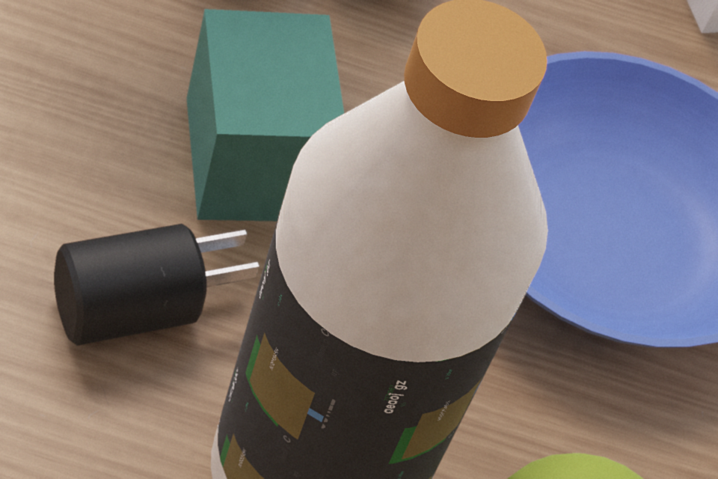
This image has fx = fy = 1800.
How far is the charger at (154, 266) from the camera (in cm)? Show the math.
Real size ≈ 3.2 cm
Edge pixels: (147, 229), (166, 328)
Size in pixels = √((166 − 147)² + (328 − 229)²) = 101 px
Distance from the camera = focal length × real size ÷ size in pixels = 1800 × 3.2 ÷ 101 = 57.0 cm
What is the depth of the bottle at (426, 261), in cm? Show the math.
Real size ≈ 6.5 cm
Edge pixels: (277, 218), (526, 291)
Size in pixels = √((526 − 277)² + (291 − 218)²) = 259 px
Distance from the camera = focal length × real size ÷ size in pixels = 1800 × 6.5 ÷ 259 = 45.2 cm
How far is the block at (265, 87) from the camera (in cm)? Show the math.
Real size ≈ 7.0 cm
Edge pixels: (262, 220), (267, 12)
Size in pixels = √((267 − 262)² + (220 − 12)²) = 208 px
Distance from the camera = focal length × real size ÷ size in pixels = 1800 × 7.0 ÷ 208 = 60.6 cm
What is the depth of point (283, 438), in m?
0.49
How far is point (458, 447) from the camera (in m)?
0.57
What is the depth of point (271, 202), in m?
0.60
